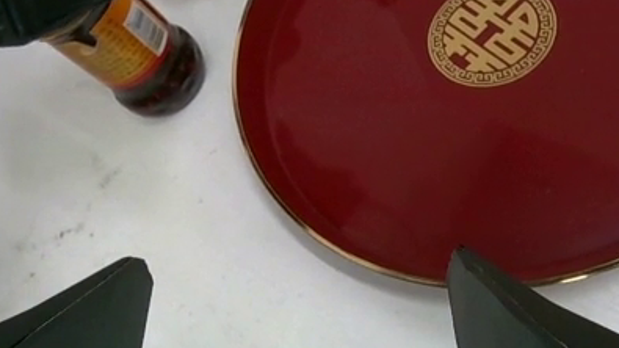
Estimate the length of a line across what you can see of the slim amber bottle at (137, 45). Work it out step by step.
Actual span ≈ 5.4 cm
Endpoints: (106, 83), (162, 16)
Span in the image = √((162 - 106)² + (83 - 16)²) = 87 px
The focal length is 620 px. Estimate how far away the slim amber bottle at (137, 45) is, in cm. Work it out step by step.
Distance from the camera = focal length × actual span / span in the image = 620 × 5.4 / 87 = 38.5 cm
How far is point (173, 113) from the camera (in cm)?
41.8
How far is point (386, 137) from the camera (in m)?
0.346
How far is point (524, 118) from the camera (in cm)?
31.8
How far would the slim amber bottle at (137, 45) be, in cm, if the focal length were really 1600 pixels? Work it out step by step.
Distance from the camera = focal length × actual span / span in the image = 1600 × 5.4 / 87 = 99.3 cm
